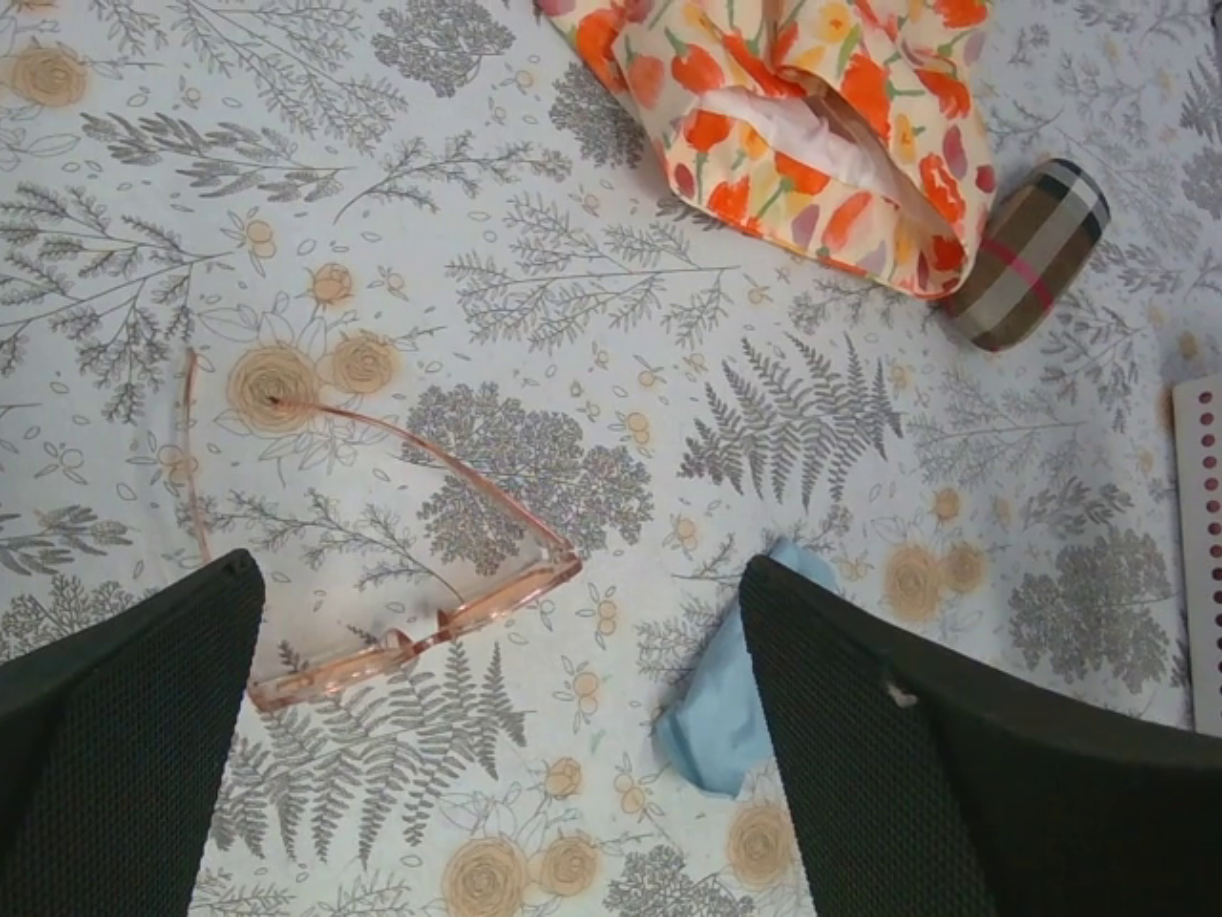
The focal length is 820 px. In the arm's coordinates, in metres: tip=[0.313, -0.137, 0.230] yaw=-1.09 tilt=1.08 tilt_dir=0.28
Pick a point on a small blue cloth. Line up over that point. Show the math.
Small blue cloth: pixel (711, 726)
Spot straight below the gripper: (326, 590)
Gap right in the image ≈ 0.183 m
Gap up in the image ≈ -0.064 m
Image right, in the arm's axes = (cos(yaw), sin(yaw)) = (cos(-1.09), sin(-1.09)) = (0.462, -0.887)
Image up, in the arm's axes = (-sin(yaw), cos(yaw)) = (0.887, 0.462)
Move = gap right * image right + gap up * image up = 0.183 * (0.462, -0.887) + (-0.064) * (0.887, 0.462) = (0.028, -0.192) m
Goal = tip + move = (0.313, -0.137) + (0.028, -0.192) = (0.341, -0.329) m
Distance to move = sqrt(0.028^2 + (-0.192)^2) = 0.194 m
Lined up to begin with (within 0.02 m)? 0.194 >= 0.02, so no
